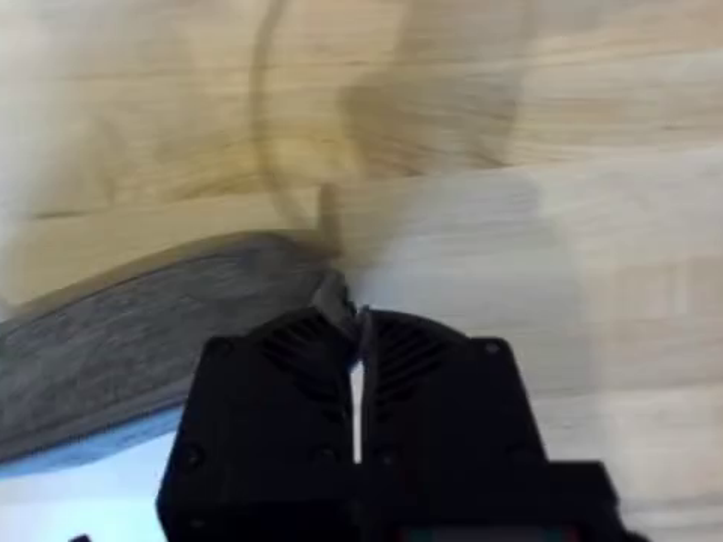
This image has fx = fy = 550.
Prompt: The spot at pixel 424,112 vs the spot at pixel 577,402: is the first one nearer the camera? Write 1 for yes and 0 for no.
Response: 1

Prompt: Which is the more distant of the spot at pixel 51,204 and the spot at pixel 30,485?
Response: The spot at pixel 30,485

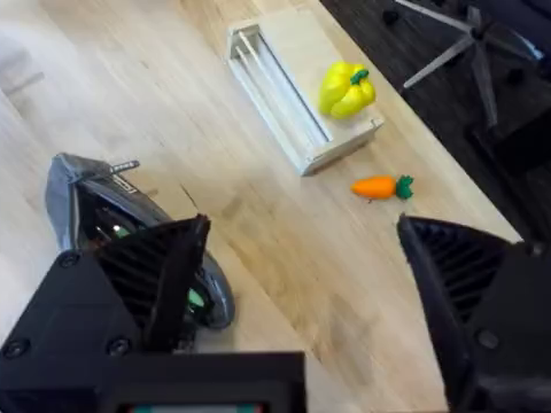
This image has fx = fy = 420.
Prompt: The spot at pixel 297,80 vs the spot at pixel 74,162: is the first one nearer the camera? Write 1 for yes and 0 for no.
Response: 0

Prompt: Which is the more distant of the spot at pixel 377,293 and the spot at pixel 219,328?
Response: The spot at pixel 377,293

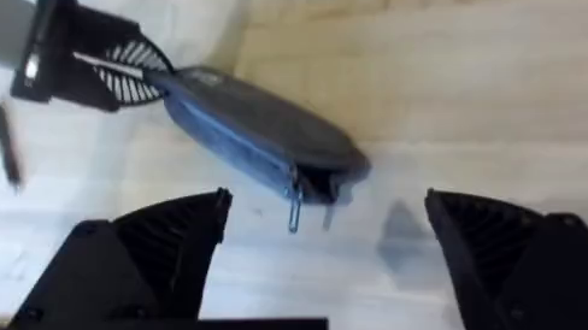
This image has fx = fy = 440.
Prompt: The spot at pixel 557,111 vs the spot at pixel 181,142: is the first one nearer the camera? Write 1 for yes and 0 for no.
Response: 1

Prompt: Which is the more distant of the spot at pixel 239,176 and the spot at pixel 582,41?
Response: The spot at pixel 239,176

